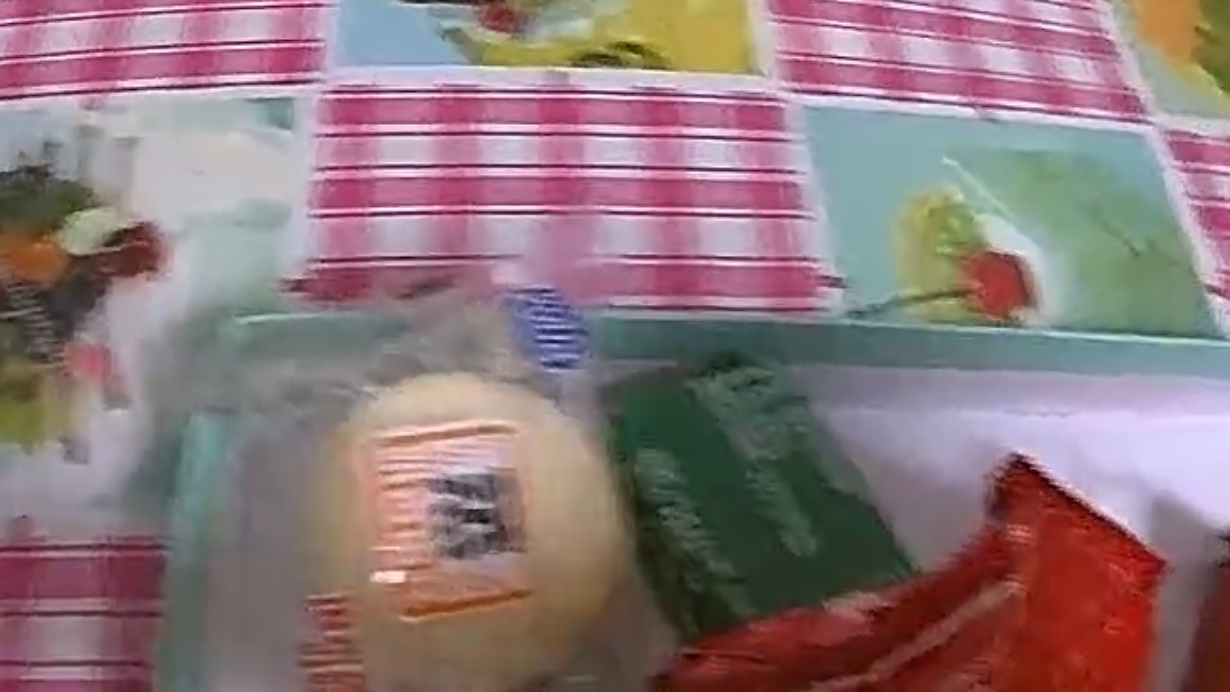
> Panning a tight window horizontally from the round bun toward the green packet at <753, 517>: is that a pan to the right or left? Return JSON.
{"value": "right"}
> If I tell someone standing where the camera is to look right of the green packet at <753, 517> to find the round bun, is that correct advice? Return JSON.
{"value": "no"}
